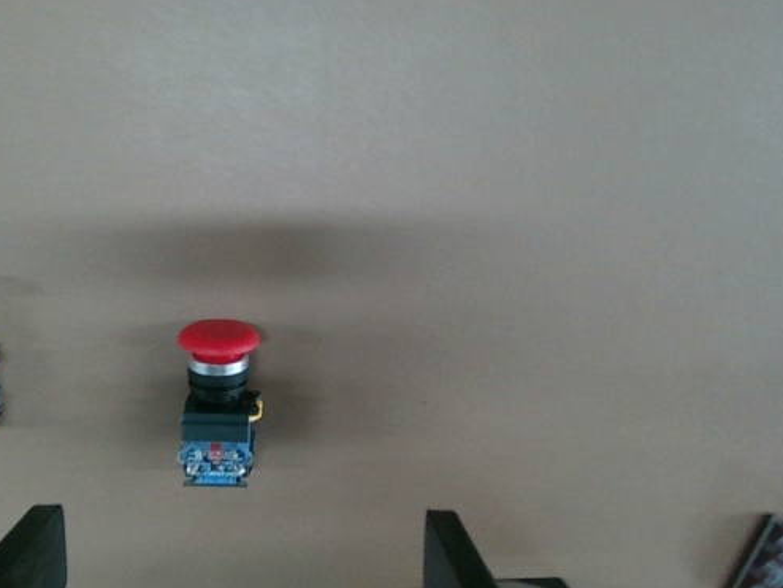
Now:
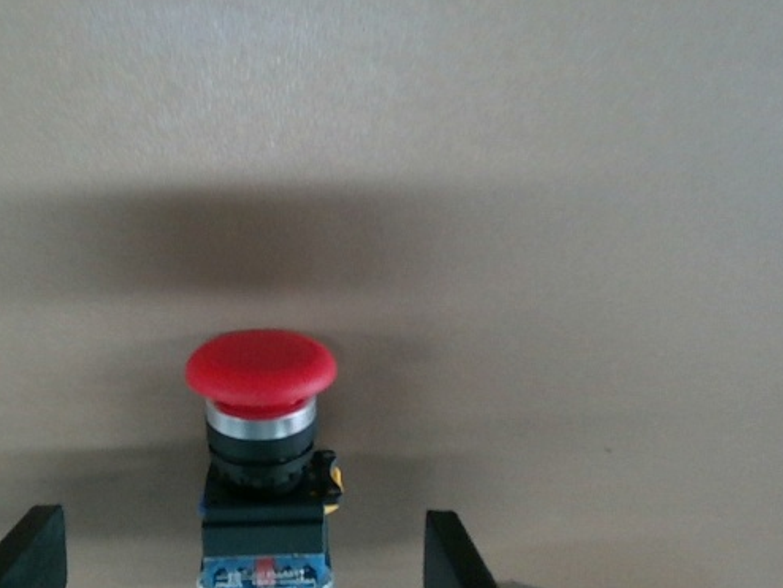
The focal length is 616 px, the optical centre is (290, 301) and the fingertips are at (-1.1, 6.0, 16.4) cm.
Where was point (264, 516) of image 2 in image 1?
[216, 419]
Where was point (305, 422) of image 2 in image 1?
[241, 368]
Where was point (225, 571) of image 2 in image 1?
[193, 450]
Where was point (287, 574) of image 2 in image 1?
[227, 454]
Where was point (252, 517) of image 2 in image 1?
[210, 419]
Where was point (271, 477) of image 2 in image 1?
[221, 398]
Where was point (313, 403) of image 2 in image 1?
[247, 357]
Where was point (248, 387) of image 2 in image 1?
[210, 347]
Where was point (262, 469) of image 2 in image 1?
[215, 393]
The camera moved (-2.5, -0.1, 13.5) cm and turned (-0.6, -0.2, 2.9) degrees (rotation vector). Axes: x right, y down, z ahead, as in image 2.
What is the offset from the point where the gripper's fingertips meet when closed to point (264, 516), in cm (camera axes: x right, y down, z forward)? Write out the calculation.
In image 1: (216, 419)
Lens distortion: small
With the camera's turn undone = (216, 419) rotated by (0.6, 0.2, -2.9) degrees = (224, 416)
Disparity in y = 416 − 516 = -100 px
Pixels from centre = 416 − 301 = 115 px
Depth = (focal length × move down − pixels from centre × move ahead) / disparity = (616 × (-0.1) − 115 × 13.5) / (-100) = (-61.6 − 1552.5) / (-100) = -1614.1 / (-100) = 16.1 cm
Right of the camera = (x − centre x) × depth / focal length = (264 − 290) × 16.1 / 616 = -0.7 cm
Down from the camera = (y − centre y) × depth / focal length = (516 − 301) × 16.1 / 616 = 5.6 cm
Offset = (right, down, depth) − fingertips = (-0.7, 5.6, 16.1) − (-1.1, 6.0, 16.4) = (0.4, -0.4, -0.3) cm
Would closing now pinch that exact spot? yes
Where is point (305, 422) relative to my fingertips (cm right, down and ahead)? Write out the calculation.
In image 1: (241, 368)
Lens distortion: small
With the camera's turn undone = (241, 368) rotated by (0.6, 0.2, -2.9) degrees = (246, 364)
Disparity in x = 246 − 305 = -59 px
Pixels from centre = 246 − 290 = -44 px
Depth = (focal length × move right − pixels from centre × move ahead) / disparity = (616 × (-2.5) − (-44) × 13.5) / (-59) = (-1540 − (-594)) / (-59) = -946 / (-59) = 16.0 cm
Right of the camera = (x − centre x) × depth / focal length = (305 − 290) × 16.0 / 616 = 0.4 cm
Down from the camera = (y − centre y) × depth / focal length = (422 − 301) × 16.0 / 616 = 3.1 cm
Offset = (right, down, depth) − fingertips = (0.4, 3.1, 16.0) − (-1.1, 6.0, 16.4) = (1.5, -2.9, -0.4) cm
Would closing now pinch that exact spot? no
